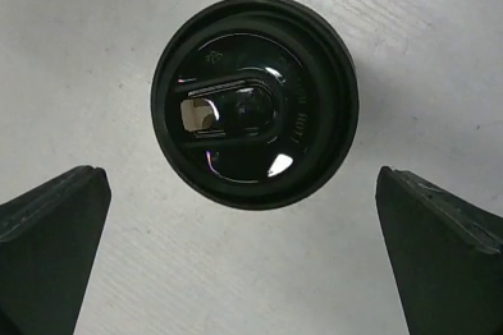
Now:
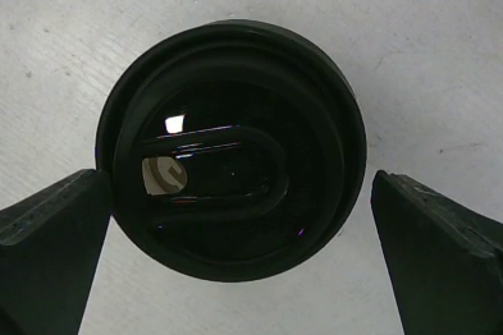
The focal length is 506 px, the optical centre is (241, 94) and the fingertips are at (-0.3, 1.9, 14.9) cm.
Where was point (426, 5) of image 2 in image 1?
out of view
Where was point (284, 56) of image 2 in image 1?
[287, 19]
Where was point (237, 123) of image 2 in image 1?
[245, 67]
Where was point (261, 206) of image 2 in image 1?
[265, 136]
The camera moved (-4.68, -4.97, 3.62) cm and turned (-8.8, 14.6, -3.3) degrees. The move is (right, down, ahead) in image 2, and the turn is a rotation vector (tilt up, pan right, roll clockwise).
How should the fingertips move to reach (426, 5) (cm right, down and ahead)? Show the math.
In image 1: out of view, so can't triangulate
Depth: about 24.2 cm
Right of the camera = (x - centre x) * depth / focal length = (426 - 241) * 24.2 / 506 = 8.8 cm
Down from the camera = (y - centre y) * depth / focal length = (5 - 94) * 24.2 / 506 = -4.3 cm
From the fingertips = (right, down, depth) - fingertips = (8.8, -4.3, 24.2) - (-0.3, 1.9, 14.9) = (9.1, -6.2, 9.3) cm
Would the fingertips close on that exact spot? no
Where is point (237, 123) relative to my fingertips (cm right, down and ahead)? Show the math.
In image 1: (245, 67)
Lens distortion: small
Corrected for the turn = (245, 67) rotated by (8.8, -14.6, 3.3) degrees = (116, -18)
Disparity in y = -18 - 123 = -141 px
Pixels from centre = -18 - 94 = -112 px
Depth = (focal length * move down - pixels from centre * move ahead) / disparity = (506 * (-4.97) - (-112) * 3.62) / (-141) = (-2514.82 - (-405.44)) / (-141) = -2109.38 / (-141) = 15.0 cm
Right of the camera = (x - centre x) * depth / focal length = (237 - 241) * 15.0 / 506 = -0.1 cm
Down from the camera = (y - centre y) * depth / focal length = (123 - 94) * 15.0 / 506 = 0.9 cm
From the fingertips = (right, down, depth) - fingertips = (-0.1, 0.9, 15.0) - (-0.3, 1.9, 14.9) = (0.2, -1.0, 0.1) cm
Would the fingertips close on that exact spot? maybe
